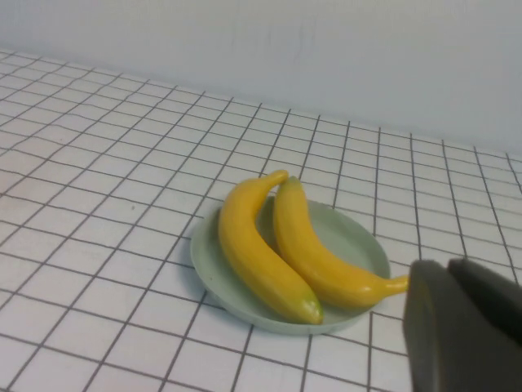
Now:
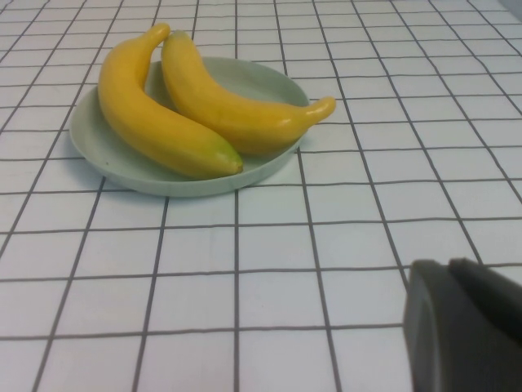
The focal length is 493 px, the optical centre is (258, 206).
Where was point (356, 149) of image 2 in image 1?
hidden
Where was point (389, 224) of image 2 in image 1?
out of view
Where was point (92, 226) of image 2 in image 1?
[189, 335]
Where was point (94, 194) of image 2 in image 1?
[195, 305]
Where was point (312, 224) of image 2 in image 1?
[370, 388]
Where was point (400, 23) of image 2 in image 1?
[487, 203]
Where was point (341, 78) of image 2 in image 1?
[422, 247]
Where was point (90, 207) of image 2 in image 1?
[191, 317]
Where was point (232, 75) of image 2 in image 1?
[328, 222]
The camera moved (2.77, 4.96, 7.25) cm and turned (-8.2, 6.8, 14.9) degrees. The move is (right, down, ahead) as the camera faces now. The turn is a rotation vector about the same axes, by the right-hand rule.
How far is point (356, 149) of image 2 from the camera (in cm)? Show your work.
In image 1: hidden, so can't triangulate
Depth ~ 38.1 cm
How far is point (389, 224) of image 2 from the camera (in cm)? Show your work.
In image 1: out of view, so can't triangulate
Depth ~ 32.4 cm
